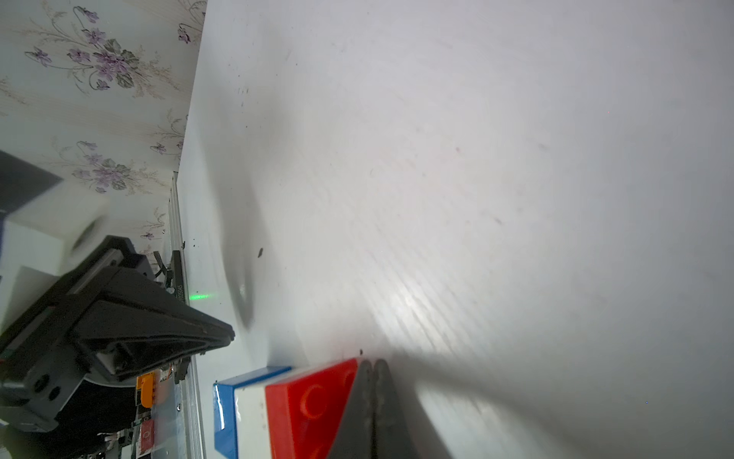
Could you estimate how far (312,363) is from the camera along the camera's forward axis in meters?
0.128

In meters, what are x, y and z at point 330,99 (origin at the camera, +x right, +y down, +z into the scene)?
(-0.018, -0.059, 0.125)

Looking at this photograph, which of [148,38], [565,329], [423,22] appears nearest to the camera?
[565,329]

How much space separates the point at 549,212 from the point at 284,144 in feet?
0.477

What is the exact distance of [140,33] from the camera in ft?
1.403

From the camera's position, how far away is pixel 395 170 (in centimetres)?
9.3

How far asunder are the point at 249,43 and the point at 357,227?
0.712 feet

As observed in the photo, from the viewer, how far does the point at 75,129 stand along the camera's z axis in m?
0.459

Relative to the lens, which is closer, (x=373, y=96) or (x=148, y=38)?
(x=373, y=96)

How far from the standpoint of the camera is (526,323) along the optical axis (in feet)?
0.208

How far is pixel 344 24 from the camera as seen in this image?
0.395 ft

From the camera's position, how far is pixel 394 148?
0.307 ft

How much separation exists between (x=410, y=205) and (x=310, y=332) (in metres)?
0.083

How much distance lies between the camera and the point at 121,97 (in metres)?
0.463

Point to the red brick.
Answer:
[310,405]

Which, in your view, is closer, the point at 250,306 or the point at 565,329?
the point at 565,329

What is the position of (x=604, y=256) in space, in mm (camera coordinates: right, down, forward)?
(49, 5, 53)

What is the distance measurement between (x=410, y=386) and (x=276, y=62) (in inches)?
7.74
